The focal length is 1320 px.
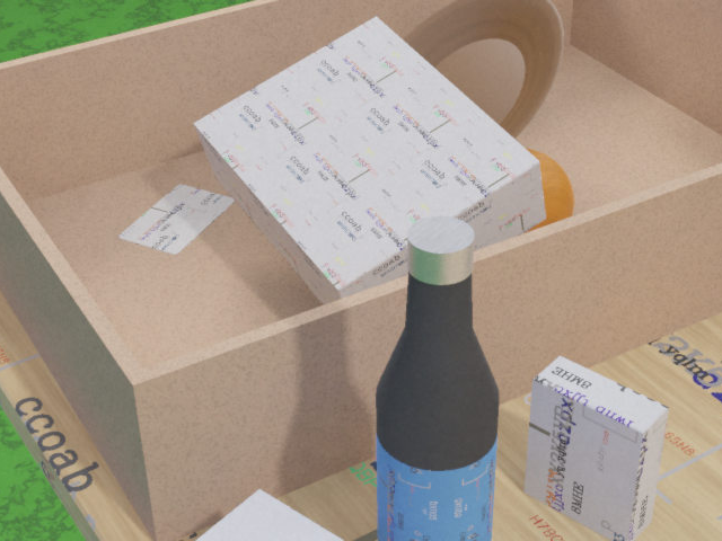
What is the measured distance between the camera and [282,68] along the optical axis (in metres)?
1.10

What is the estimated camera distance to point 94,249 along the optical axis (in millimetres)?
988

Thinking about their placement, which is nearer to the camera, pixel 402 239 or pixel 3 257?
pixel 402 239

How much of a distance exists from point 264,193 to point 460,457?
1.010 ft

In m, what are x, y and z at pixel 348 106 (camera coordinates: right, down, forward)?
(-0.009, -0.114, 0.913)

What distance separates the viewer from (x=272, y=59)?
1095 millimetres

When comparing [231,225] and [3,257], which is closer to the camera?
[3,257]

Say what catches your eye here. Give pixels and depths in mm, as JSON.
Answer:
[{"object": "box", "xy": [593, 450], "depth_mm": 720}, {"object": "card", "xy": [177, 219], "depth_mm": 1019}, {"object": "bottle", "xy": [437, 400], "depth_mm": 612}]

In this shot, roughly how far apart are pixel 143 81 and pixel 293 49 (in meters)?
0.13

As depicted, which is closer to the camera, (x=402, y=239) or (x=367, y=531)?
(x=367, y=531)

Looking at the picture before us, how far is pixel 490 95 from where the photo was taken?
3.290 ft

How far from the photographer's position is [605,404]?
0.71 m

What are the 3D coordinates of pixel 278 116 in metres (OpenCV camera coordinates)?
(-0.058, -0.107, 0.920)

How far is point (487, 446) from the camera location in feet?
2.09

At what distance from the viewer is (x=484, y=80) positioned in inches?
40.00

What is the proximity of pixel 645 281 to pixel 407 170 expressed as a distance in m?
0.17

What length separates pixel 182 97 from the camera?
106.9 cm

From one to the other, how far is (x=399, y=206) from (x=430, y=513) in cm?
25.7
